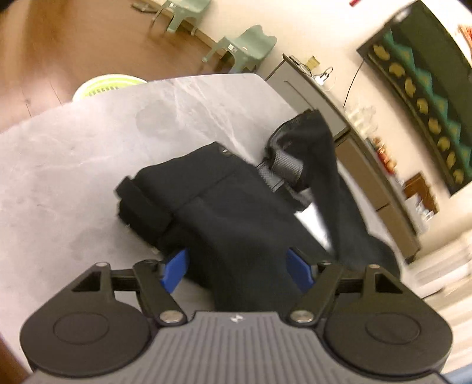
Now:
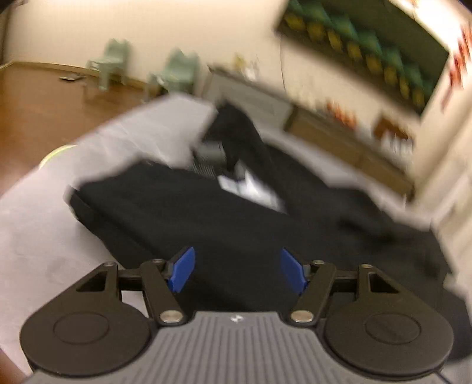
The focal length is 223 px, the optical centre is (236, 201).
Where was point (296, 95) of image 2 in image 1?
[353, 116]
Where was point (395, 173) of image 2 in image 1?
[408, 233]
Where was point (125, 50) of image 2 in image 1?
[207, 4]
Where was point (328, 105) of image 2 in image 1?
[377, 139]
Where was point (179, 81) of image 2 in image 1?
[249, 56]
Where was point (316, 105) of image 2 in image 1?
[367, 134]
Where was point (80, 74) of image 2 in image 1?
[154, 9]
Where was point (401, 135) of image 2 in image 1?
[427, 204]
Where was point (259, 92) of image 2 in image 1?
[321, 100]
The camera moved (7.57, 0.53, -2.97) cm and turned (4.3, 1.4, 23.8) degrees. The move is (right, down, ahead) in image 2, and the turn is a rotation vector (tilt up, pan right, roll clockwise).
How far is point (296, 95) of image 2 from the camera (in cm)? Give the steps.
Match in image 1: (353, 116)
Lens distortion: too large to triangulate
Depth by eye ≈ 143.0 cm
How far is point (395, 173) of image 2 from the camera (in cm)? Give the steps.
Match in image 1: (408, 233)
Lens distortion: too large to triangulate
Depth by eye ≈ 138.3 cm
